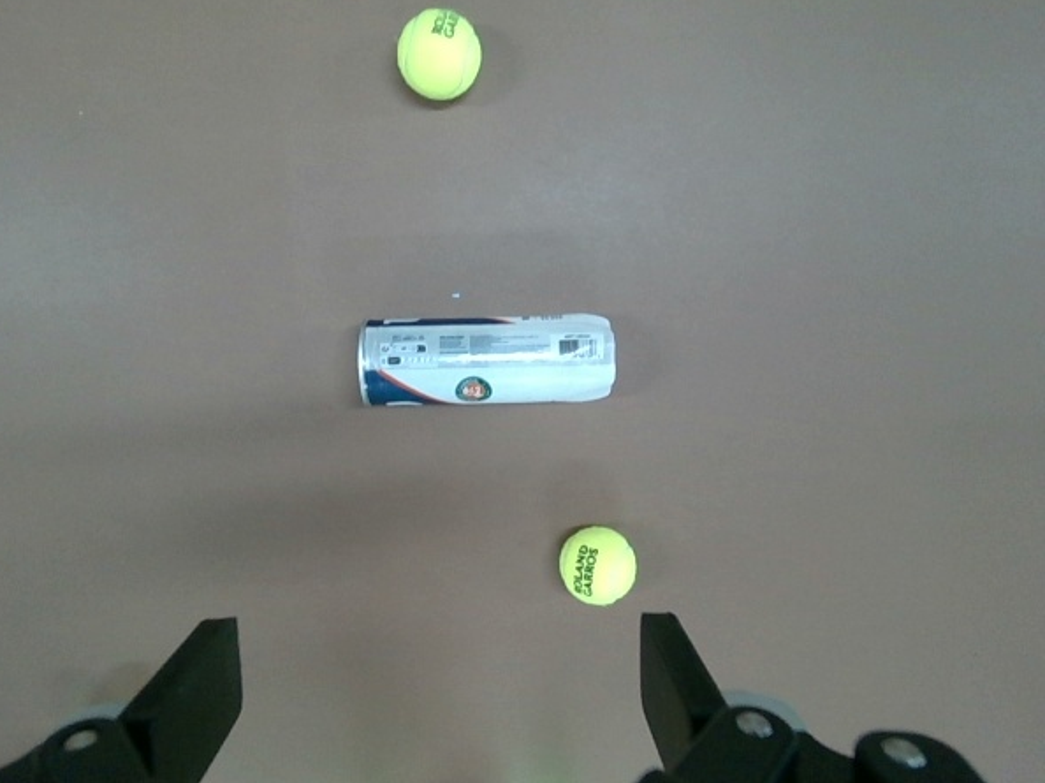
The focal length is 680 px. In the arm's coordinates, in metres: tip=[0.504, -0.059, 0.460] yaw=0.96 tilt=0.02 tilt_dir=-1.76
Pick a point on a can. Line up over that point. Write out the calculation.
Can: pixel (488, 358)
Spot straight below the gripper: (475, 390)
Gap right in the image ≈ 0.010 m
Gap up in the image ≈ 0.027 m
Image right, in the arm's axes = (cos(yaw), sin(yaw)) = (cos(0.96), sin(0.96)) = (0.574, 0.819)
Image up, in the arm's axes = (-sin(yaw), cos(yaw)) = (-0.819, 0.574)
Move = gap right · image right + gap up · image up = 0.010 · (0.574, 0.819) + 0.027 · (-0.819, 0.574) = (-0.016, 0.024) m
Target = tip + move = (0.504, -0.059) + (-0.016, 0.024) = (0.488, -0.035) m
Length of the move = √((-0.016)² + 0.024²) = 0.029 m
Lined up before moving (within 0.02 m)? 0.029 ≥ 0.02, so no
